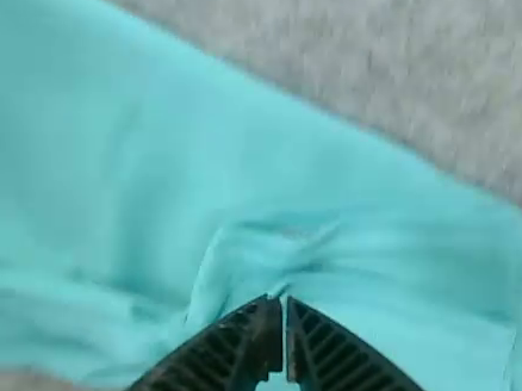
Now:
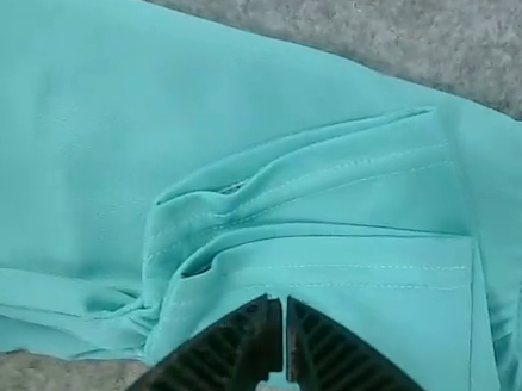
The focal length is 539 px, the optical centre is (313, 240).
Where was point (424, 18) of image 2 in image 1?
[479, 127]
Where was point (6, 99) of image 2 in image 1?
[76, 135]
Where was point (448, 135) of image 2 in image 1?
[491, 234]
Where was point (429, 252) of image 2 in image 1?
[457, 337]
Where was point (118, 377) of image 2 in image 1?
out of view
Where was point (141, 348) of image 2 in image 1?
out of view
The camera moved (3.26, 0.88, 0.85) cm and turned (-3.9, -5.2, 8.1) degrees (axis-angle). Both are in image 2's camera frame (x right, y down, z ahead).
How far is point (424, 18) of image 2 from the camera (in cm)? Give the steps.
In image 1: (479, 127)
Lens distortion: small
Corrected for the turn = (479, 127) rotated by (3.9, 5.2, -8.1) degrees = (516, 57)
Parallax in x = 516 - 424 = 92 px
Pixels from centre = 516 - 313 = 203 px
Depth = (focal length · move right - pixels from centre · move ahead) / parallax = (539 · 3.26 - 203 · 0.85) / 92 = (1757.14 - 172.55) / 92 = 1584.59 / 92 = 17.2 cm
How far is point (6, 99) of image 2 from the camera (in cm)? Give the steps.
In image 1: (76, 135)
Lens distortion: small
Corrected for the turn = (76, 135) rotated by (3.9, 5.2, -8.1) degrees = (115, 131)
Parallax in x = 115 - 6 = 109 px
Pixels from centre = 115 - 313 = -198 px
Depth = (focal length · move right - pixels from centre · move ahead) / parallax = (539 · 3.26 - (-198) · 0.85) / 109 = (1757.14 - (-168.3)) / 109 = 1925.44 / 109 = 17.7 cm
